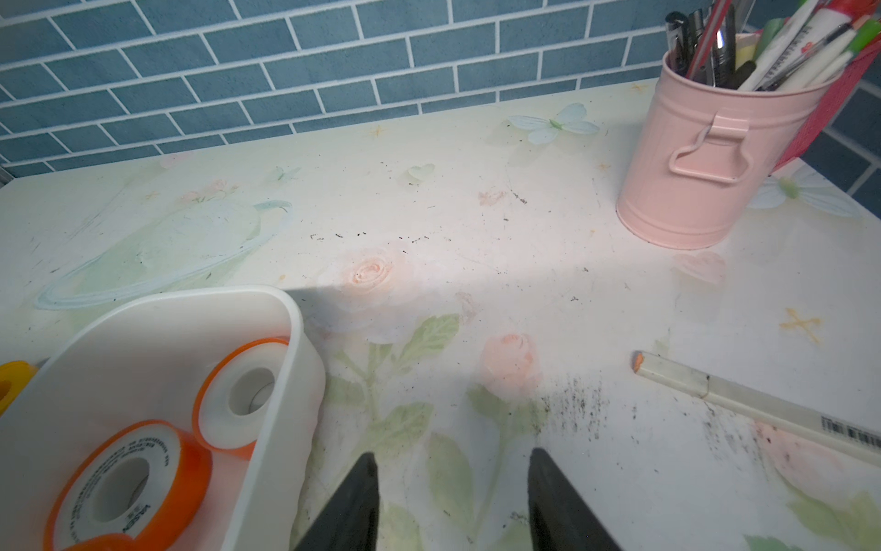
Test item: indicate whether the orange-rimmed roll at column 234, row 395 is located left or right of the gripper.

Should be left.

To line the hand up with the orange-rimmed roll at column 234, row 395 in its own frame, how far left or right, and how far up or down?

You'd move 144 mm to the left and 67 mm down.

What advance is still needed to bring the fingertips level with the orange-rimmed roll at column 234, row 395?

93 mm ahead.

